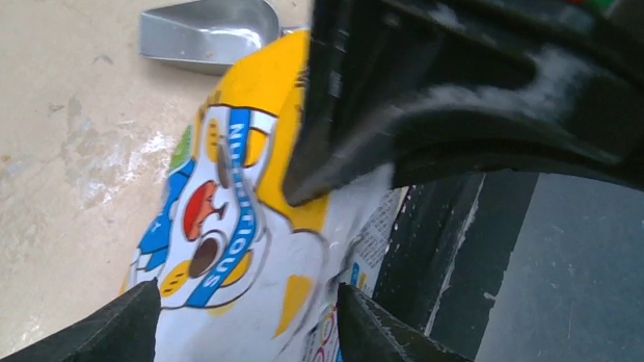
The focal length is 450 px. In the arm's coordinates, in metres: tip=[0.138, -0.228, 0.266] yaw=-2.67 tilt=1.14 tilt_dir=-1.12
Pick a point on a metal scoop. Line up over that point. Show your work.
Metal scoop: pixel (198, 33)
Going straight down, the gripper lands at: (247, 331)
Offset right in the image ≈ -0.056 m
Offset up in the image ≈ 0.299 m
Image right, in the arm's axes = (cos(yaw), sin(yaw)) = (cos(-2.67), sin(-2.67)) = (-0.891, -0.454)
Image up, in the arm's axes = (-sin(yaw), cos(yaw)) = (0.454, -0.891)
Move = offset right · image right + offset up · image up = -0.056 · (-0.891, -0.454) + 0.299 · (0.454, -0.891) = (0.186, -0.241) m
Target = tip + move = (0.138, -0.228) + (0.186, -0.241) = (0.324, -0.469) m
Length of the move = √(0.186² + (-0.241)²) = 0.304 m
Already lined up (within 0.02 m)? 0.304 ≥ 0.02, so no
